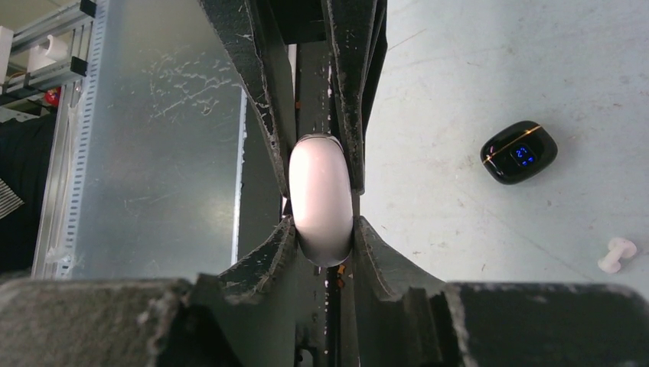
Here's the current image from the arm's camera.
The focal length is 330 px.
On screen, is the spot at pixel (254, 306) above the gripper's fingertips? No.
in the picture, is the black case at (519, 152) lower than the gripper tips No.
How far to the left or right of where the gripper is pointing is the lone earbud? Right by 0.206m.
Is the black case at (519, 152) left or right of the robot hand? Right.
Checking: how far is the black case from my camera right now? 0.267m.
